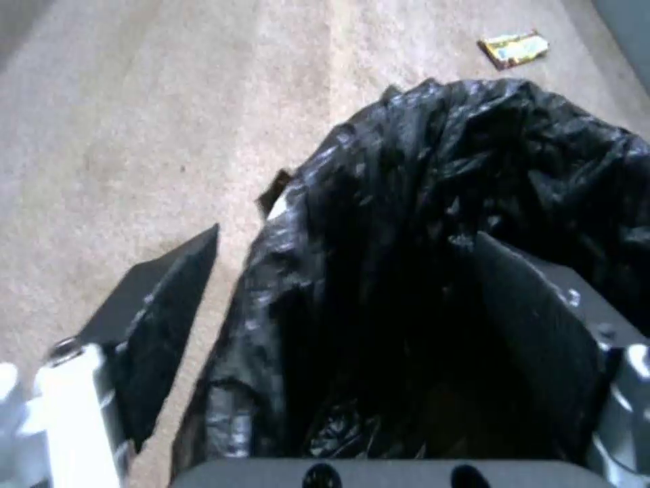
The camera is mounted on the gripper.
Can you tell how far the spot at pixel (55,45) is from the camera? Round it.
0.48 metres
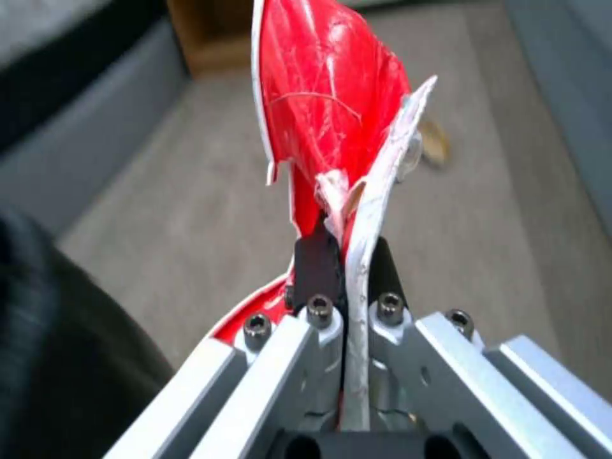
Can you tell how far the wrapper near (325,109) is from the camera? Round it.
0.13 metres
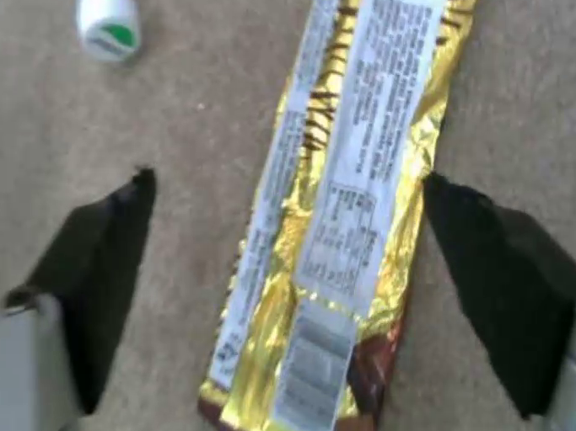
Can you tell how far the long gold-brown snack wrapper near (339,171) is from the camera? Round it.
0.17 metres
